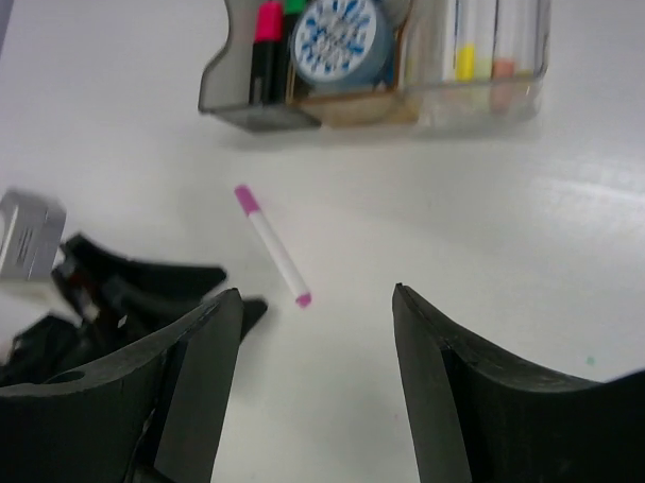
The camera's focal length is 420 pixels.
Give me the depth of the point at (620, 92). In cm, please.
~25.1 centimetres
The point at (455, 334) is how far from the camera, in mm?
~96 millimetres
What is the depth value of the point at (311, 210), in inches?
~13.6 inches
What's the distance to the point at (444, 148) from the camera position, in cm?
~29.9 centimetres
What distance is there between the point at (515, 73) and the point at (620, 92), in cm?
~6.3 centimetres
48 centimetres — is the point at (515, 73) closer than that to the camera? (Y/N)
Y
